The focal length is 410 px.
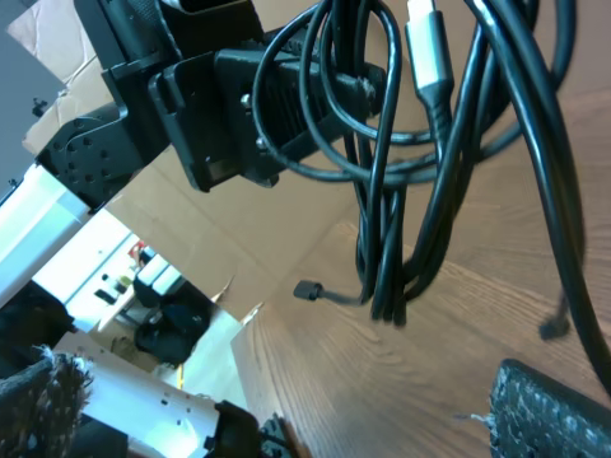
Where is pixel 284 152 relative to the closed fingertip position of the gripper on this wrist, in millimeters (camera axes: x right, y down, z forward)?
(-7, -70, 97)

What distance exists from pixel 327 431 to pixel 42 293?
409 millimetres

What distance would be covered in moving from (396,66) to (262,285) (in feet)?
3.094

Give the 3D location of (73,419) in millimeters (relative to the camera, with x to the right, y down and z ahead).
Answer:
(-49, 40, 85)

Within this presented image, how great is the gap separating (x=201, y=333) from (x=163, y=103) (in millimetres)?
3492

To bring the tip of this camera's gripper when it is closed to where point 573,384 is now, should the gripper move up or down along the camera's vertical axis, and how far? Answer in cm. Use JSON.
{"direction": "down", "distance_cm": 11.3}

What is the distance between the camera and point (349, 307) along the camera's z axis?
30.10 inches

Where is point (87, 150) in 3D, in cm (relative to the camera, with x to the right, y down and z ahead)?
(-14.7, -5.3, 27.3)

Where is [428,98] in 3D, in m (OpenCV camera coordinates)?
(0.037, -0.039, 0.126)

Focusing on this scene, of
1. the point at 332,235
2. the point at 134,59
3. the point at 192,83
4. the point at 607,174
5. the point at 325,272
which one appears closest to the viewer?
the point at 192,83

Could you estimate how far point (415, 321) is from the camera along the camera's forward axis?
612 mm

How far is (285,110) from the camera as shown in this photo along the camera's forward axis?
185 millimetres

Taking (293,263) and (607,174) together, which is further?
(293,263)

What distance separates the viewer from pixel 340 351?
69.2 cm

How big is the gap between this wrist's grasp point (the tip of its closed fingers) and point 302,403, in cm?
62.1

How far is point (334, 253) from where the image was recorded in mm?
962

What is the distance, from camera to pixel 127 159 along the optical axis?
272 millimetres

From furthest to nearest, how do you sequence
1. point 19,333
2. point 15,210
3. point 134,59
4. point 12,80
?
point 12,80 → point 19,333 → point 15,210 → point 134,59

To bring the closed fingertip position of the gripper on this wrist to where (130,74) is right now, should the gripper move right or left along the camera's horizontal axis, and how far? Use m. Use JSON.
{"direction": "left", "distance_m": 0.108}

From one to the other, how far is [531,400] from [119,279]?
3867 millimetres

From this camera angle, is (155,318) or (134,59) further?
(155,318)

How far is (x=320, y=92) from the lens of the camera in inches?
6.41

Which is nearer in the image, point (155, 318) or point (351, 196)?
point (351, 196)

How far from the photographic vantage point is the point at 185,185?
3.145 ft

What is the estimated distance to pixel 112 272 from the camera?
3532 mm

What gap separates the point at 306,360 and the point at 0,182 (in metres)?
4.239

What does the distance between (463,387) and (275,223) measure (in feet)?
2.114
